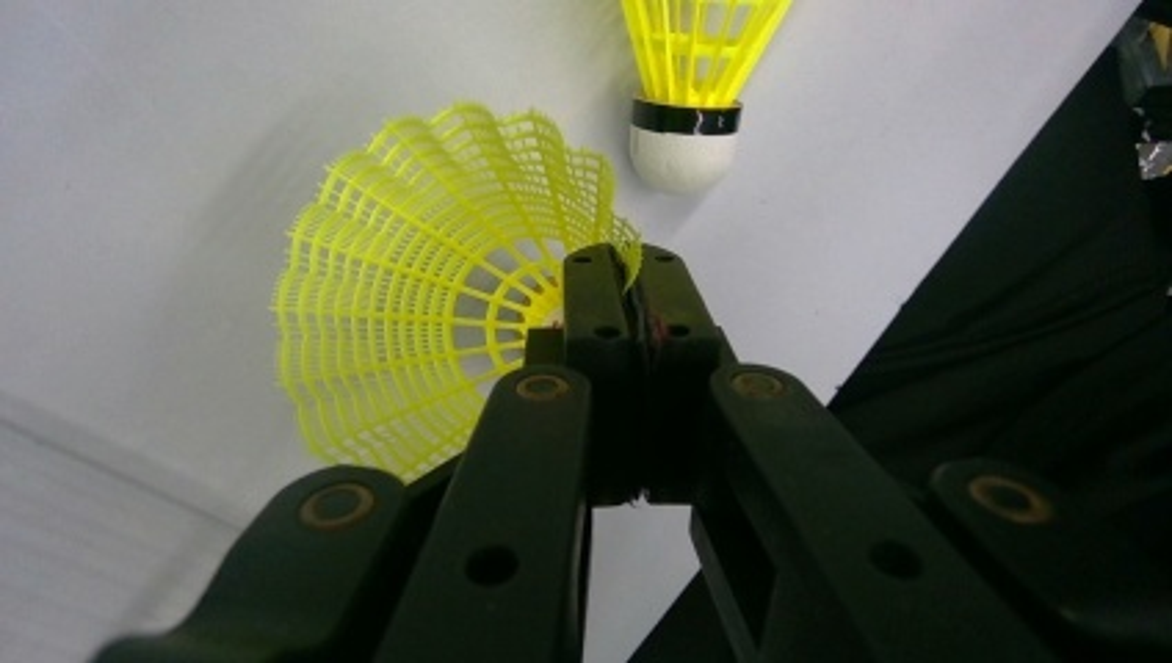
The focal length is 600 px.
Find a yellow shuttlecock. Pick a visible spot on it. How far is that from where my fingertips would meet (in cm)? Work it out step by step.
Where the fingertips would meet: at (612, 306), depth ≈ 10.8 cm
Yellow shuttlecock: at (446, 222), depth ≈ 14.2 cm
Forward = object depth − fingertip depth = 14.2 − 10.8 = 3.4 cm
Right of the fingertips ≈ -3.8 cm
Down from the fingertips ≈ -2.1 cm
Distance = √(forward² + right² + down²) = √(3.4² + (-3.8)² + (-2.1)²) = 5.5 cm
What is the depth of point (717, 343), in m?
0.087
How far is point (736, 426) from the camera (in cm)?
7.2
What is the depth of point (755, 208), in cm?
18.0
